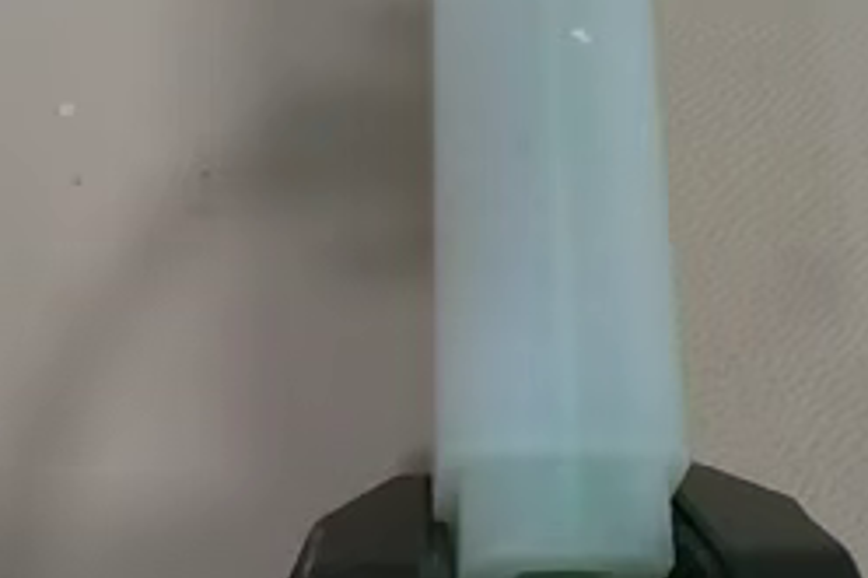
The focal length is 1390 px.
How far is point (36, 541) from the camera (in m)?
0.10
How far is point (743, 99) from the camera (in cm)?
11.6
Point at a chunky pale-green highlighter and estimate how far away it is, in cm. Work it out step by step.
Position in the image: (551, 134)
Edge pixels: (437, 105), (661, 104)
Apparent size = √((661 - 437)² + (105 - 104)²) = 224 px
Actual size ≈ 1.5 cm
Depth = focal length × actual size / apparent size = 1390 × 1.5 / 224 = 9.3 cm
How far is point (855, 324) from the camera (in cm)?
10.8
